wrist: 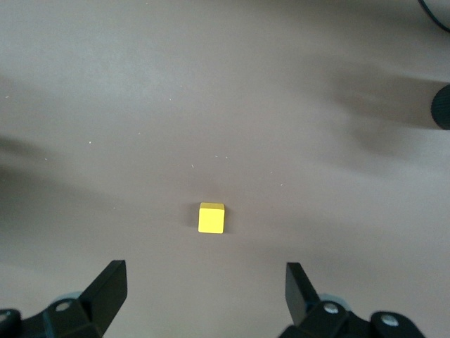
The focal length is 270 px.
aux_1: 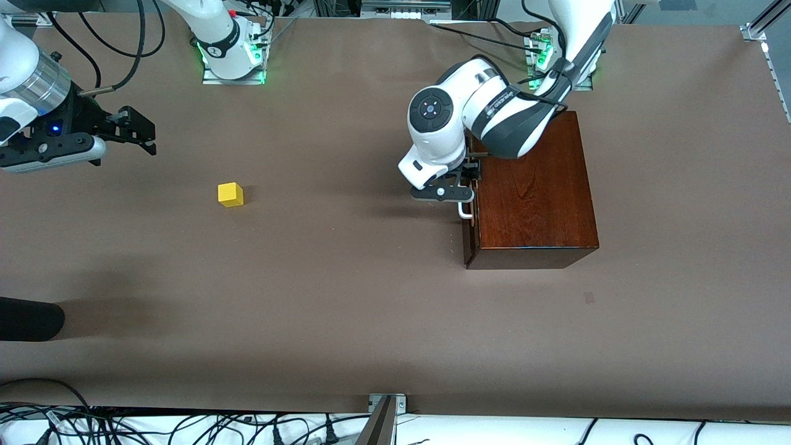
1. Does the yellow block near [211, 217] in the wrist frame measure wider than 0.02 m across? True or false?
True.
